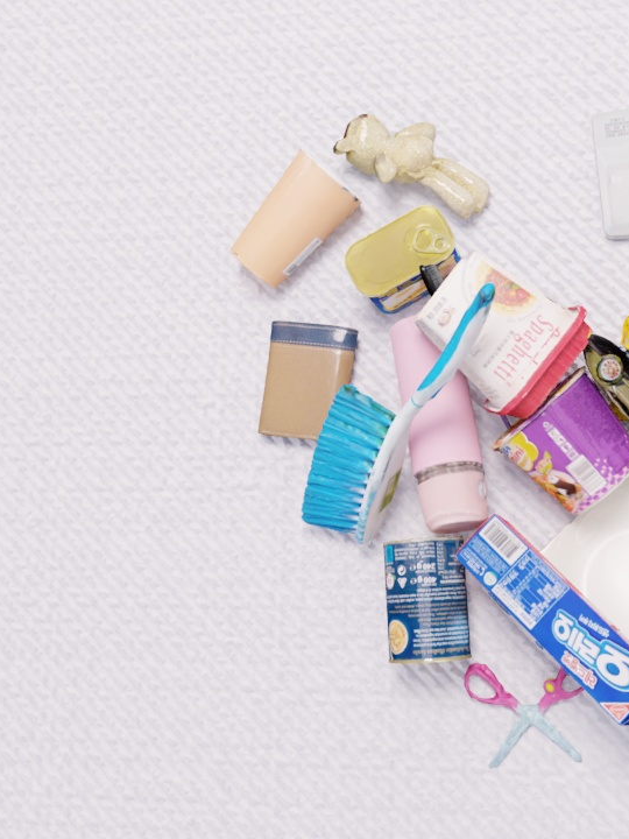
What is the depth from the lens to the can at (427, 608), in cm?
97.2
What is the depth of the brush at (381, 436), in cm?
92.4
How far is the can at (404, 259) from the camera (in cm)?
101.5
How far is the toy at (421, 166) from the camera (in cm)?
104.4
